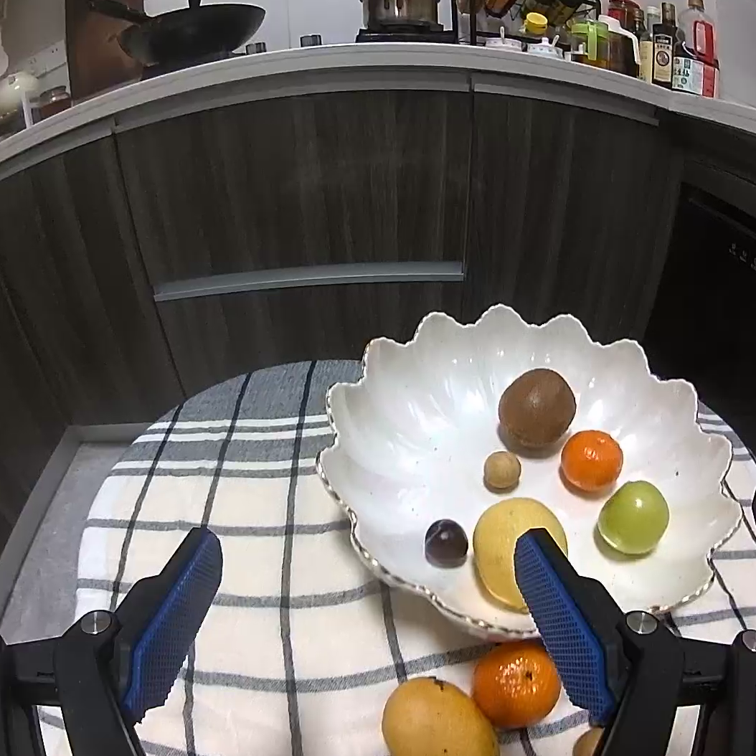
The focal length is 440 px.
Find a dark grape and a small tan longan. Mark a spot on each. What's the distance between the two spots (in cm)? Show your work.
Dark grape: pixel (445, 541), depth: about 24.8 cm
Small tan longan: pixel (501, 471), depth: about 29.2 cm
Offset in the image plane: about 5.8 cm
Depth offset = 29.2 - 24.8 = 4.4 cm
Distance = sqrt(offset in the image plane^2 + depth offset^2) = sqrt(5.8^2 + 4.4^2) = 7.3 cm
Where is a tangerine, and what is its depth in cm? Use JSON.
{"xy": [590, 460], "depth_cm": 27.7}
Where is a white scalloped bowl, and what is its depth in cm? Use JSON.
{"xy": [417, 424], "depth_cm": 34.3}
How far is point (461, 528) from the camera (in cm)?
25.6
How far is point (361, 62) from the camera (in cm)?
49.4
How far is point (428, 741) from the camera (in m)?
0.16
